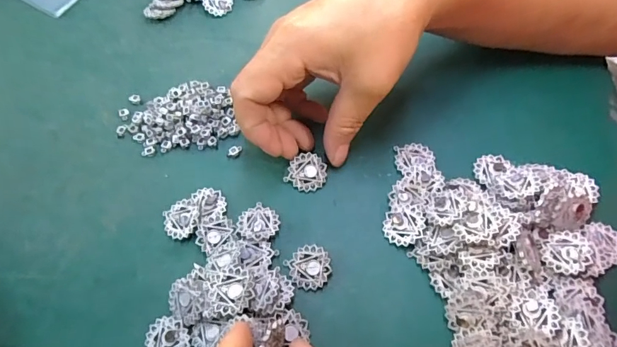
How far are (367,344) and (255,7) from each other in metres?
0.262

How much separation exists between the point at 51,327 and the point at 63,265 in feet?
0.112

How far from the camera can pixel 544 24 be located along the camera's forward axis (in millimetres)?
256

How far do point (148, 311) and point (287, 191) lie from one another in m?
0.101

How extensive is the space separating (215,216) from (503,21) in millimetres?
203

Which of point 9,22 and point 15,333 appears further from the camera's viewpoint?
point 9,22

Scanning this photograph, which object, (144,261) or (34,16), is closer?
(144,261)

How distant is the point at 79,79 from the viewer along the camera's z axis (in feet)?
1.012

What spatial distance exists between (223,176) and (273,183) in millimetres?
32

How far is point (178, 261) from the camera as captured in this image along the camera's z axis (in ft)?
0.795

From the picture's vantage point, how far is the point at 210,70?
31.0 cm

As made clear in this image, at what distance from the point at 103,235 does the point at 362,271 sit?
152 mm

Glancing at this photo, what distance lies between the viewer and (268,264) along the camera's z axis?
234mm

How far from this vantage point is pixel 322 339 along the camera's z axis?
0.215m

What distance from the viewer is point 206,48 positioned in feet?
1.051

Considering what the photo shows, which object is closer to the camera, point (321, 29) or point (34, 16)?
point (321, 29)

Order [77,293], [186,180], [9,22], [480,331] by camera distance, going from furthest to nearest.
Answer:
[9,22] → [186,180] → [77,293] → [480,331]

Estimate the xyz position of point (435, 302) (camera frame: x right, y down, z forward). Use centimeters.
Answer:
(6.6, 6.7, 22.2)

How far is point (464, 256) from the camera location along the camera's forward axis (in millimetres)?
219

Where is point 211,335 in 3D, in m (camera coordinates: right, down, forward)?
(-0.049, 0.081, 0.214)

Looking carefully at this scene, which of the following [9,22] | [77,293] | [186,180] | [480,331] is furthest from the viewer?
[9,22]

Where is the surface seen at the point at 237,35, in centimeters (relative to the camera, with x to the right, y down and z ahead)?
(-5.4, -10.5, 32.6)

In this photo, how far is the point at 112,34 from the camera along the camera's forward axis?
33.1cm
